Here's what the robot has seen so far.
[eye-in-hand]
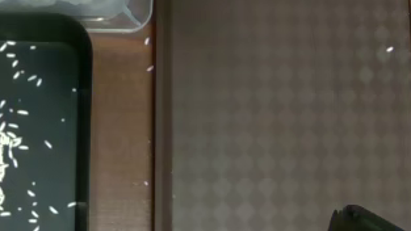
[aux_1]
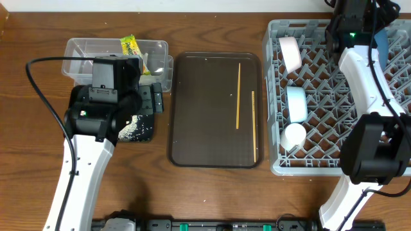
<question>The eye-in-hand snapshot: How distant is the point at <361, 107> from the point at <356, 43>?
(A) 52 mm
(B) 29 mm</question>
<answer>(A)</answer>
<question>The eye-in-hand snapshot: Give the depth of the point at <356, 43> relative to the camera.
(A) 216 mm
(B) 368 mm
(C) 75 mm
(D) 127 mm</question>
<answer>(B)</answer>
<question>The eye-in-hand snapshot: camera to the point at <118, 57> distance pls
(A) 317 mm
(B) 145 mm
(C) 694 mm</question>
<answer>(A)</answer>
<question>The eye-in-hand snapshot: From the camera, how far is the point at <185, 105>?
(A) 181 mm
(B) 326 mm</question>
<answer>(B)</answer>
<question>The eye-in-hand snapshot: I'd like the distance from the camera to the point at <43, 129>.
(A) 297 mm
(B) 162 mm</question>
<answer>(A)</answer>
